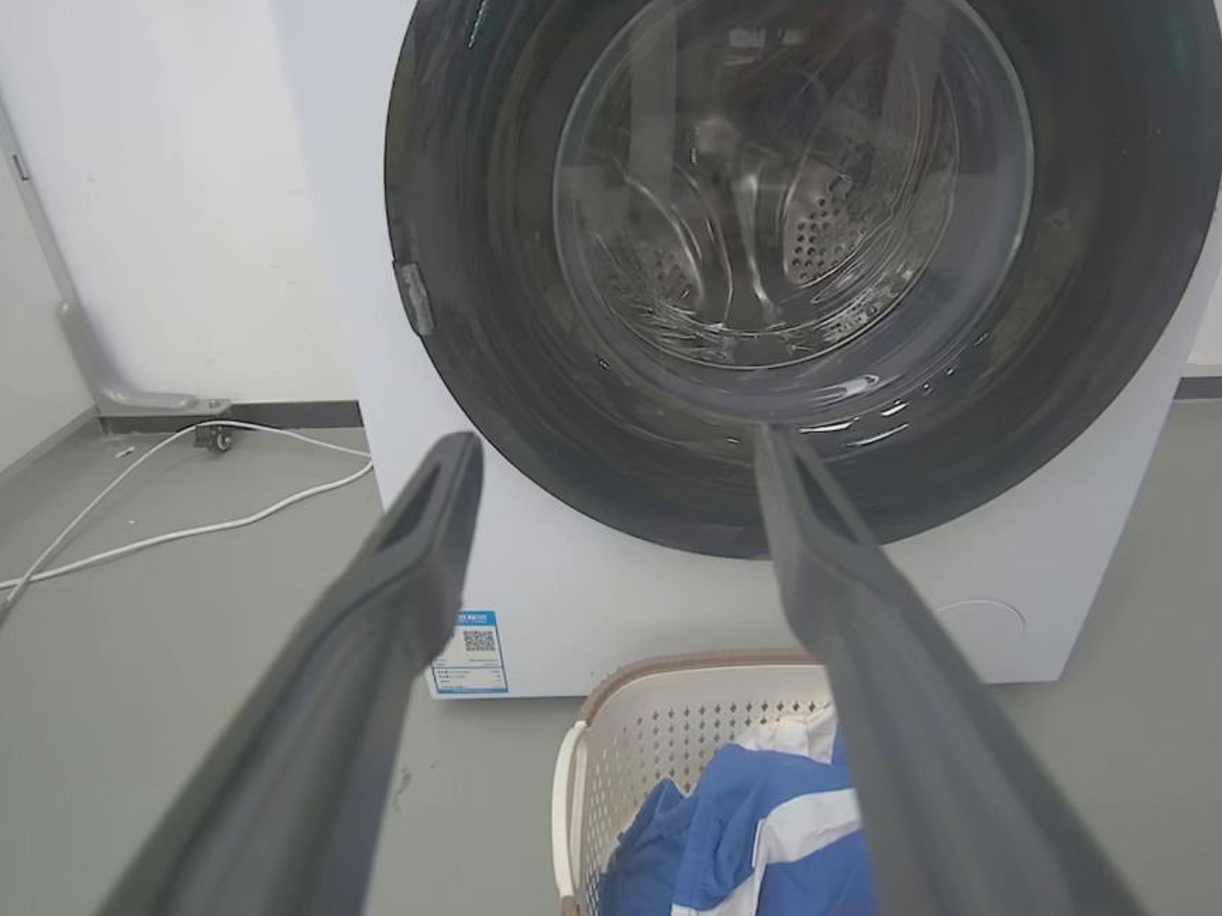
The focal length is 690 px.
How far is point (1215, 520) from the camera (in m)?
0.905
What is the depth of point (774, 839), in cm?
45.1
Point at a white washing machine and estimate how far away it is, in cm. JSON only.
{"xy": [764, 165], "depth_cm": 46.6}
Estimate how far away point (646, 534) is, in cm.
51.8
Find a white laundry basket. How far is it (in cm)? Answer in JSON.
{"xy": [677, 705], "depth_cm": 55.9}
